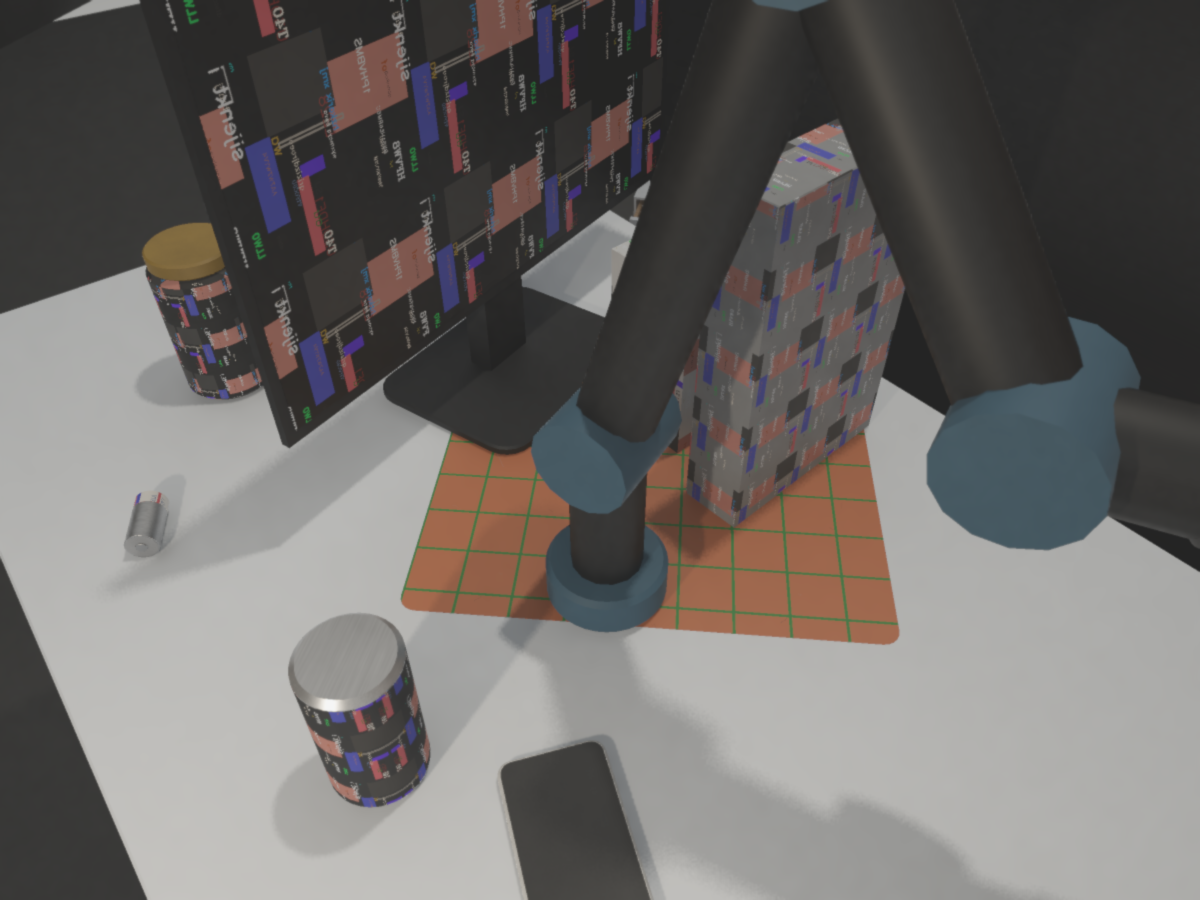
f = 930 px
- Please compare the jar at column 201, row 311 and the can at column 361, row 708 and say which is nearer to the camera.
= can
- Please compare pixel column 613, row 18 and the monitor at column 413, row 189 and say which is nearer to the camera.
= monitor at column 413, row 189
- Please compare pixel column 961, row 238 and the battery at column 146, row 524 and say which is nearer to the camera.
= pixel column 961, row 238
